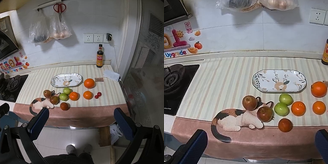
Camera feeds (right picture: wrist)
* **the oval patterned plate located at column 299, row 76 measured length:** 28.2cm
